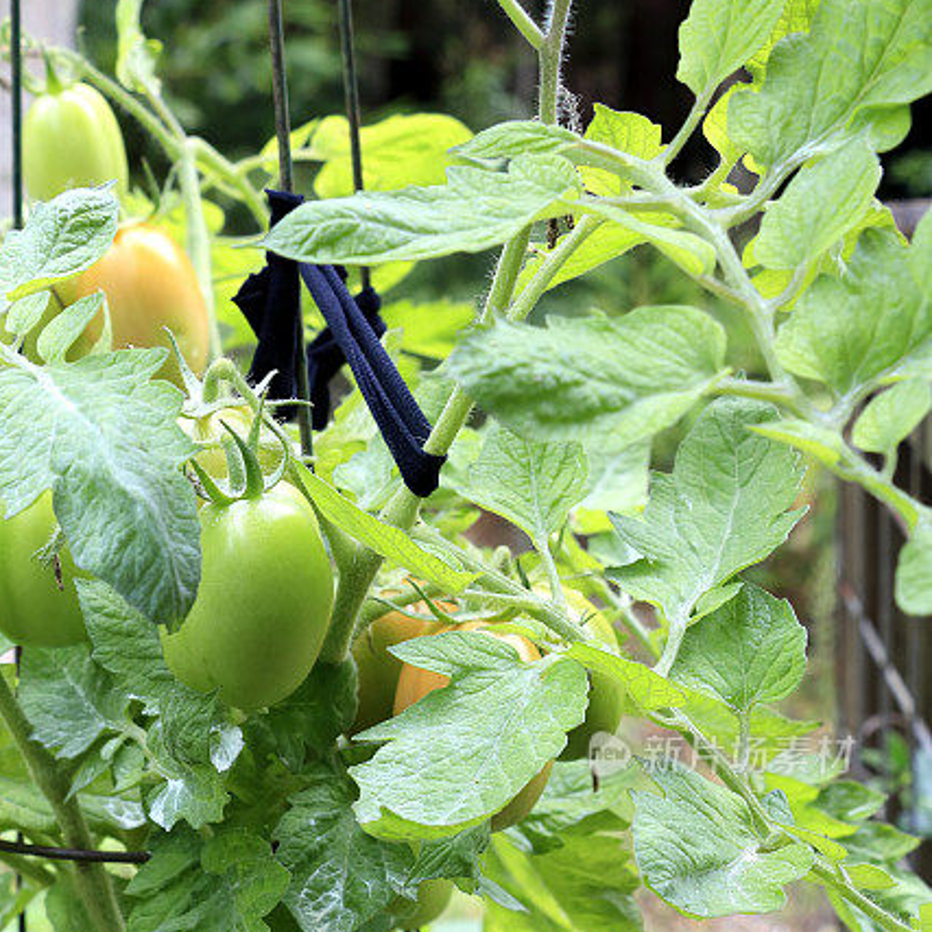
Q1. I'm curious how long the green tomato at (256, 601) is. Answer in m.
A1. 0.064

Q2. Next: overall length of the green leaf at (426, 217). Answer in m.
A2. 0.077

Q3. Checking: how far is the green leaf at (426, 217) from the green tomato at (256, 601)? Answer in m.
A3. 0.124

